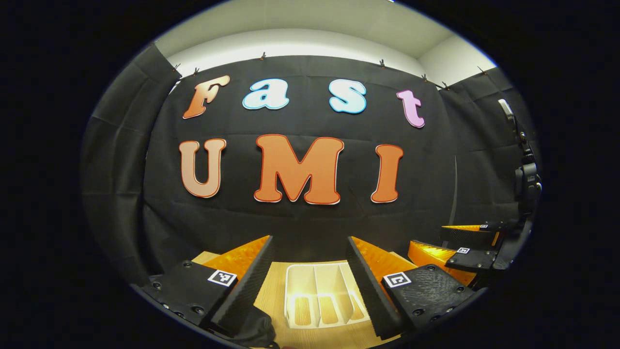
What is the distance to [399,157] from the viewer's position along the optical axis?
647mm

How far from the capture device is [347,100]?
618 millimetres

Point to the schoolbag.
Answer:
[256, 327]

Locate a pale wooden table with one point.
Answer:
(278, 295)

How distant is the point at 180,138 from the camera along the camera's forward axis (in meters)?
0.549

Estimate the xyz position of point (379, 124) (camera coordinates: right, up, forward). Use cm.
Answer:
(33.1, 28.6, 63.5)

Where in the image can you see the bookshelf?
[319, 295]

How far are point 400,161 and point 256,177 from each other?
65.7 cm

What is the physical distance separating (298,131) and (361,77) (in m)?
0.516

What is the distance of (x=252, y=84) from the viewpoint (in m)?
0.585

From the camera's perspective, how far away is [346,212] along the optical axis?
0.622 metres

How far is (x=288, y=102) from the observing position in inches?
23.50

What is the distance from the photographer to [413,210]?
0.664m

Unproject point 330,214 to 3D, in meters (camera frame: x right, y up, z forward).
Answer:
(0.091, -0.170, 0.618)

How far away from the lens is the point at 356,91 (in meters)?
0.625

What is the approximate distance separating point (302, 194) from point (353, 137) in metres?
0.343

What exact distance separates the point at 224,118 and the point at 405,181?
91.0 centimetres
